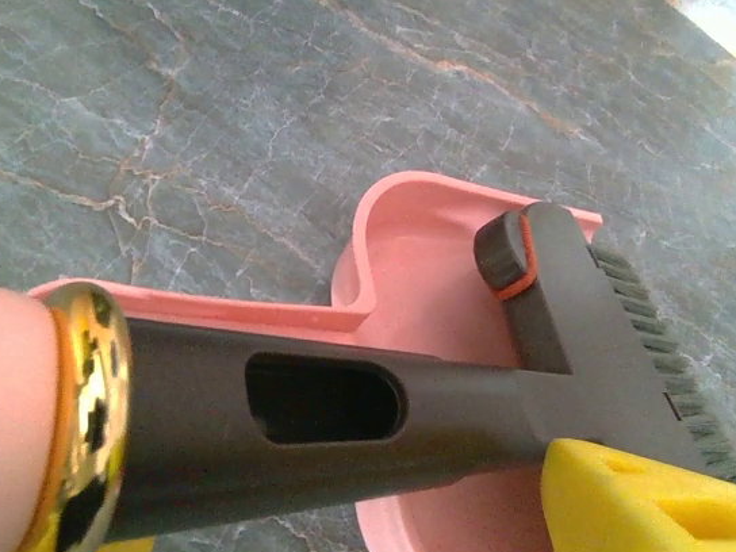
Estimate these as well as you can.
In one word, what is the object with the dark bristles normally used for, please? Cleaning
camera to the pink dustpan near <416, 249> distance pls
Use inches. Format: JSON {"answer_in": 7.7}
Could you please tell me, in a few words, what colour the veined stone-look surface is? Grey with orange-brown veins
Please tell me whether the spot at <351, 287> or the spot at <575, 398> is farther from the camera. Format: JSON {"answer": "spot at <351, 287>"}
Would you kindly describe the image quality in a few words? Slightly soft and grainy
